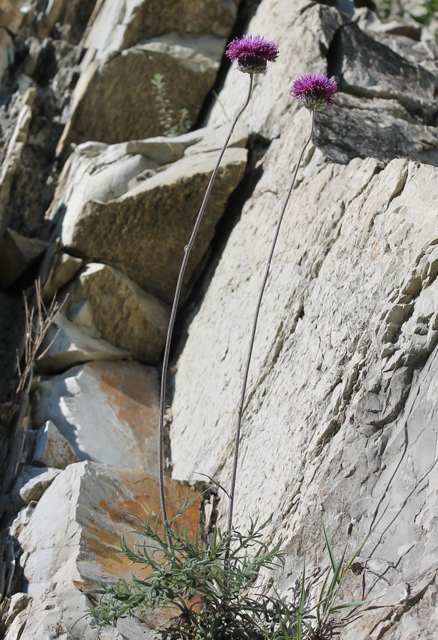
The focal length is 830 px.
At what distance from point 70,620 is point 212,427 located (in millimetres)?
1365

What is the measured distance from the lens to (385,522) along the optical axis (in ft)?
9.40

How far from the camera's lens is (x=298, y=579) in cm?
311

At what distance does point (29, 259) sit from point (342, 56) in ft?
8.22

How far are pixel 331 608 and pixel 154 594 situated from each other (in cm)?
66

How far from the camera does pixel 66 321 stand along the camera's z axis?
525 cm

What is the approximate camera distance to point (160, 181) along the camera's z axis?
530 centimetres

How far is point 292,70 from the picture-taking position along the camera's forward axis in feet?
17.9

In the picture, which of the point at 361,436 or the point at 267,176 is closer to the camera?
the point at 361,436

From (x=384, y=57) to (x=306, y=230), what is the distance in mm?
2192

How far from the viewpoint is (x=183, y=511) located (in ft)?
12.9

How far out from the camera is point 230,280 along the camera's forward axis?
4.94 meters

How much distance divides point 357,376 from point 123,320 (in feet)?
7.58

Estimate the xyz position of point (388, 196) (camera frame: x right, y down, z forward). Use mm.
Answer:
(740, -538, 3631)

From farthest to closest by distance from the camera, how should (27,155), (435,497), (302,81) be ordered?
1. (27,155)
2. (302,81)
3. (435,497)

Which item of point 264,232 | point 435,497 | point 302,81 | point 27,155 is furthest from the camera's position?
point 27,155

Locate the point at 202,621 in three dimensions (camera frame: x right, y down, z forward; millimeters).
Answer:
(-61, 1095, 3018)

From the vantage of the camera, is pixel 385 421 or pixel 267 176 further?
pixel 267 176

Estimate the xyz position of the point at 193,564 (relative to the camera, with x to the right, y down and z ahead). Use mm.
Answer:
(-91, 875, 2987)

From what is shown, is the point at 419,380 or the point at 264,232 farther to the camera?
the point at 264,232

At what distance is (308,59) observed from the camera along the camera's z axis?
5423mm

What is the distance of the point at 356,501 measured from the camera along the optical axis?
3.04 metres

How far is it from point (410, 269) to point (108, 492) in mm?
1745
